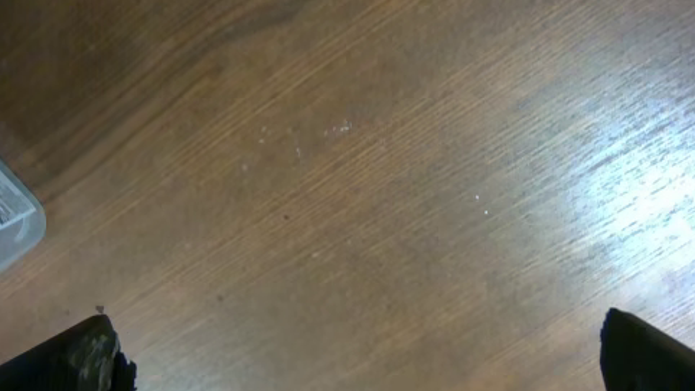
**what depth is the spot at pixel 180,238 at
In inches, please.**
about 10.2in

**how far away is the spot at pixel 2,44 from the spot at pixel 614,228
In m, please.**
about 0.333m

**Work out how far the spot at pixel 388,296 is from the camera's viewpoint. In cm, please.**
about 26.9cm

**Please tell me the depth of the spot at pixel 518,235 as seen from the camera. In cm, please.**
about 25.7cm

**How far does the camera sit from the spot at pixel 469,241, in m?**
about 0.258m

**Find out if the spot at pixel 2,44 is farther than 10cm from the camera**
yep

